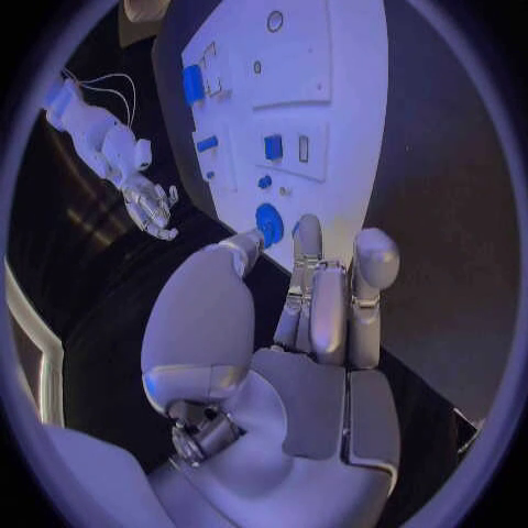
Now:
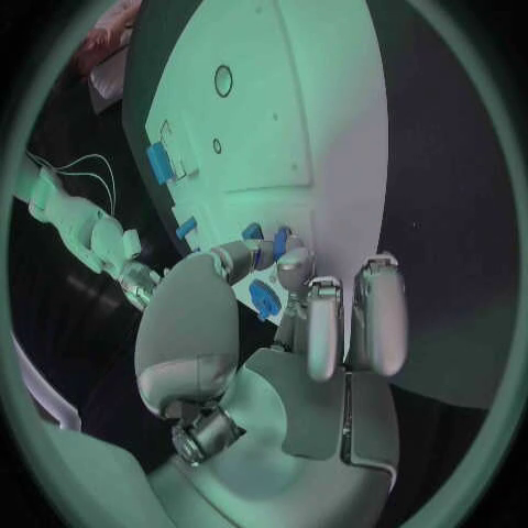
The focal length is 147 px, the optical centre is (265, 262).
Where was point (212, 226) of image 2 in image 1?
[233, 143]
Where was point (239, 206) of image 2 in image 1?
[265, 120]
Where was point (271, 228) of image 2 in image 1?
[291, 138]
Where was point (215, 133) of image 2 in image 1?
[258, 57]
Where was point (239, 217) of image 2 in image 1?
[262, 130]
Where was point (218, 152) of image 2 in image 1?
[257, 72]
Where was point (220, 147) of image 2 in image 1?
[260, 69]
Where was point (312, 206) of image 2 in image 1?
[329, 121]
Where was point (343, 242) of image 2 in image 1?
[350, 156]
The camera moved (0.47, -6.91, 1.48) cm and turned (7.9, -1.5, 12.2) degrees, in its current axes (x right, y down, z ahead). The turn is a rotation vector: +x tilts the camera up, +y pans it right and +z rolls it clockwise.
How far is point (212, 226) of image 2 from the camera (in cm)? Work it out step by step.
Match in image 1: (233, 143)
Lens distortion: too large to triangulate
Estimated depth ~ 22.2 cm
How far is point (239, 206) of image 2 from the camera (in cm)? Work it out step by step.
Match in image 1: (265, 120)
Lens distortion: too large to triangulate
Estimated depth ~ 15.9 cm
